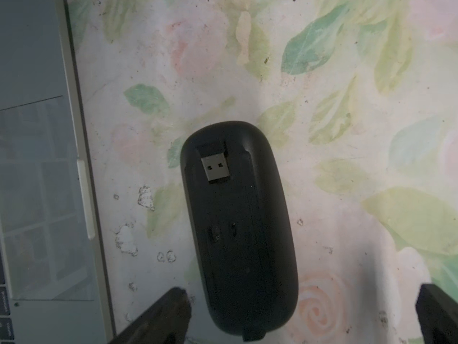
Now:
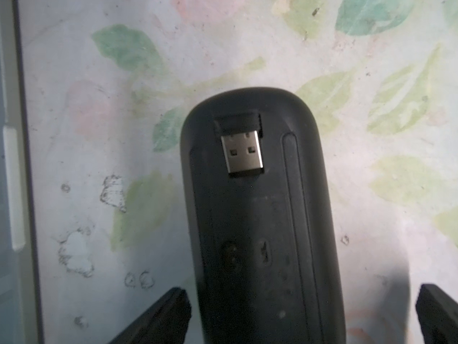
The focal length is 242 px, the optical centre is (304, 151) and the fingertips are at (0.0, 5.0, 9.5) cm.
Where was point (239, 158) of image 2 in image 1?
[214, 171]
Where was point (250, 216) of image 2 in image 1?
[223, 208]
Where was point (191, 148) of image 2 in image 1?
[185, 166]
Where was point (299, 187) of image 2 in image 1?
[253, 187]
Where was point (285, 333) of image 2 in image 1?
[250, 283]
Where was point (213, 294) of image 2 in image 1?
[204, 259]
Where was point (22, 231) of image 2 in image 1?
[93, 226]
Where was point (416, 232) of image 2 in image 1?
[350, 214]
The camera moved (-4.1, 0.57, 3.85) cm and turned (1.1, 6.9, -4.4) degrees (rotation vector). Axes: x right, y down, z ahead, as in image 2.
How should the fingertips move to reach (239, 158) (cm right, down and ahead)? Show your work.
Match in image 1: (214, 171)
Lens distortion: small
Without the rotation = (214, 171) rotated by (-1.1, -6.9, 4.4) degrees = (177, 168)
Shift in x = 177 - 239 = -62 px
Pixels from centre = 177 - 304 = -127 px
Depth = (focal length × move right - pixels from centre × move ahead) / shift = (242 × (-4.1) - (-127) × 3.85) / (-62) = (-992.2 - (-488.95)) / (-62) = -503.25 / (-62) = 8.1 cm
Right of the camera = (x - centre x) × depth / focal length = (239 - 304) × 8.1 / 242 = -2.2 cm
Down from the camera = (y - centre y) × depth / focal length = (158 - 151) × 8.1 / 242 = 0.2 cm
From the fingertips = (right, down, depth) - fingertips = (-2.2, 0.2, 8.1) - (0.0, 5.0, 9.5) = (-2.2, -4.8, -1.4) cm
Would closing now pinch that exact spot? no
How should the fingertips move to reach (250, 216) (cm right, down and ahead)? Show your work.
Match in image 1: (223, 208)
Lens distortion: small
Without the rotation = (223, 208) rotated by (-1.1, -6.9, 4.4) degrees = (184, 208)
Shift in x = 184 - 250 = -66 px
Pixels from centre = 184 - 304 = -120 px
Depth = (focal length × move right - pixels from centre × move ahead) / shift = (242 × (-4.1) - (-120) × 3.85) / (-66) = (-992.2 - (-462)) / (-66) = -530.2 / (-66) = 8.0 cm
Right of the camera ≈ -1.8 cm
Down from the camera ≈ 2.0 cm
From the fingertips = (right, down, depth) - fingertips = (-1.8, 2.0, 8.0) - (0.0, 5.0, 9.5) = (-1.8, -3.0, -1.5) cm
Would closing now pinch that exact spot? no
